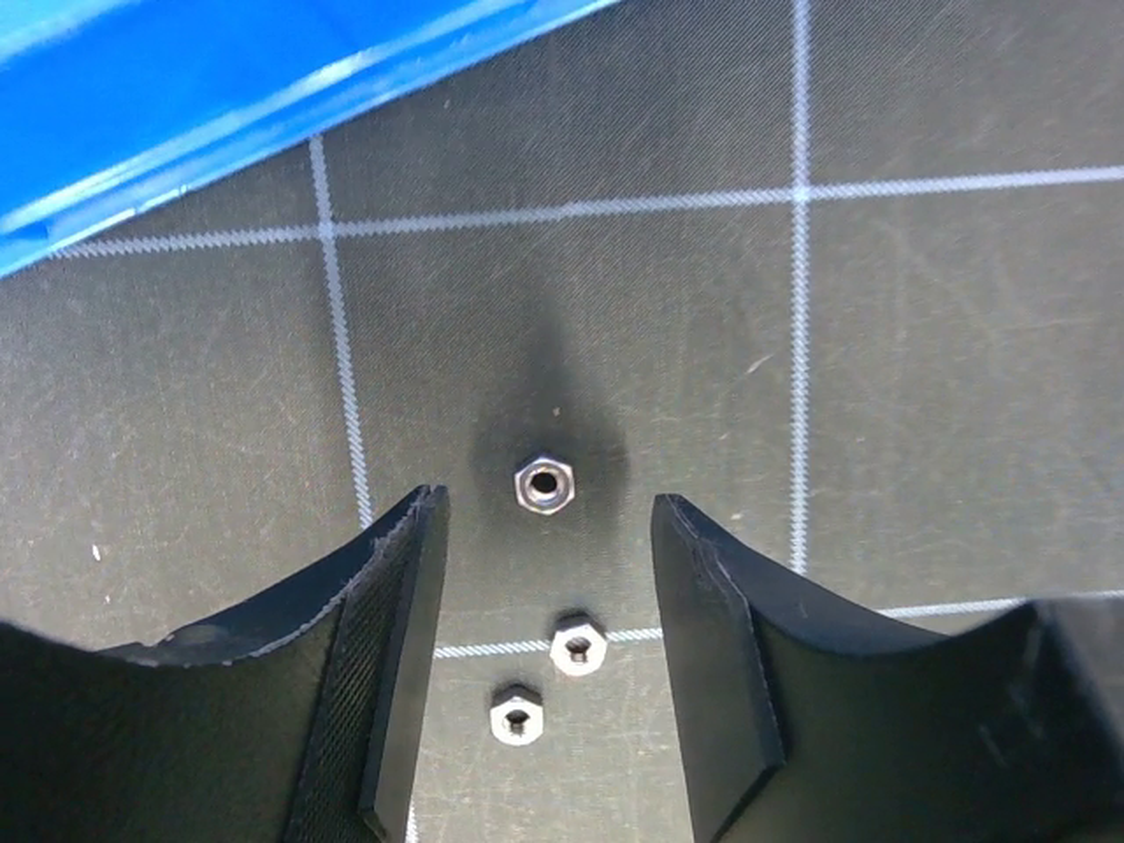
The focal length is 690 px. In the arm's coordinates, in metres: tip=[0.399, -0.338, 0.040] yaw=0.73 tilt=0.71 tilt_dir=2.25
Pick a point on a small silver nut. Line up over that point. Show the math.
Small silver nut: pixel (545, 482)
Spot straight below the gripper: (545, 484)
Offset right in the image: about 0.001 m
Offset up in the image: about 0.001 m
Image right, in the arm's axes = (cos(yaw), sin(yaw)) = (cos(0.73), sin(0.73)) = (0.745, 0.667)
Image up, in the arm's axes = (-sin(yaw), cos(yaw)) = (-0.667, 0.745)
Move = offset right * image right + offset up * image up = 0.001 * (0.745, 0.667) + 0.001 * (-0.667, 0.745) = (0.000, 0.001) m
Goal = tip + move = (0.399, -0.338) + (0.000, 0.001) = (0.399, -0.337) m
Distance to move = sqrt(0.000^2 + 0.001^2) = 0.001 m
Lined up before moving (within 0.02 m)? 0.001 < 0.02, so yes
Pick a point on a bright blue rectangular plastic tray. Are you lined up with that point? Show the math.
Bright blue rectangular plastic tray: pixel (134, 100)
Spot straight below the gripper: (545, 484)
Offset right in the image: about -0.088 m
Offset up in the image: about 0.086 m
Image right, in the arm's axes = (cos(yaw), sin(yaw)) = (cos(0.73), sin(0.73)) = (0.745, 0.667)
Image up, in the arm's axes = (-sin(yaw), cos(yaw)) = (-0.667, 0.745)
Move = offset right * image right + offset up * image up = -0.088 * (0.745, 0.667) + 0.086 * (-0.667, 0.745) = (-0.123, 0.005) m
Goal = tip + move = (0.399, -0.338) + (-0.123, 0.005) = (0.276, -0.333) m
Distance to move = sqrt((-0.123)^2 + 0.005^2) = 0.123 m
Lined up (within 0.02 m)? 0.123 >= 0.02, so no
